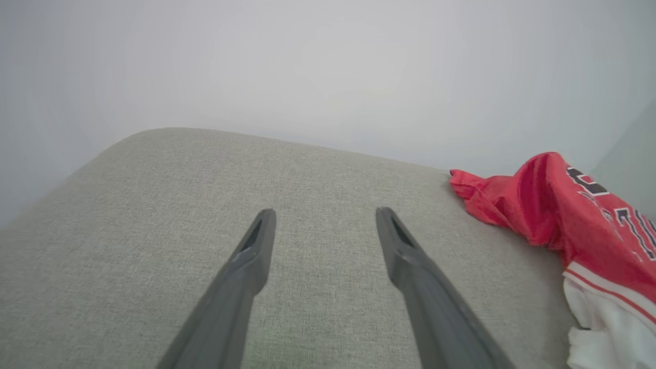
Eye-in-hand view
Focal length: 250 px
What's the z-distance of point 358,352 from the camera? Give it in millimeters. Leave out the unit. 171
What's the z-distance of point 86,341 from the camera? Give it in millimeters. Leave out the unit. 155
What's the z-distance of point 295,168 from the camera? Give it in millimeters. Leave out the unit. 341
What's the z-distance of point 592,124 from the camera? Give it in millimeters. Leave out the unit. 521
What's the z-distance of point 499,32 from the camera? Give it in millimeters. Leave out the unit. 423
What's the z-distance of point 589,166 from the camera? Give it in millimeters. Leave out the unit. 589
